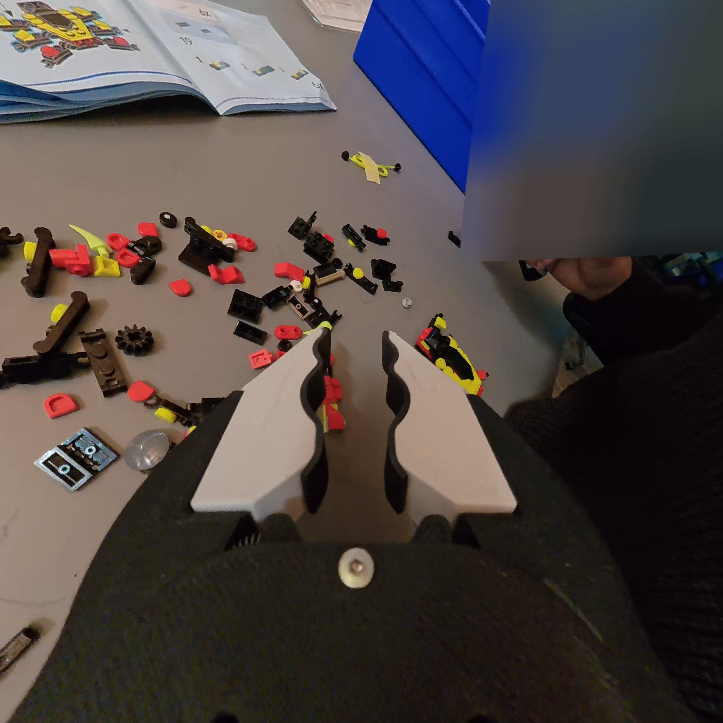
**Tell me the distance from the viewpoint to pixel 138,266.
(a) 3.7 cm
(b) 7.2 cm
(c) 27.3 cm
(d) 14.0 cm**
d

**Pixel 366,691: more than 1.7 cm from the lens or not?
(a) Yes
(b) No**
a

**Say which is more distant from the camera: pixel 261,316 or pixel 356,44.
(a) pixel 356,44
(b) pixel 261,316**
a

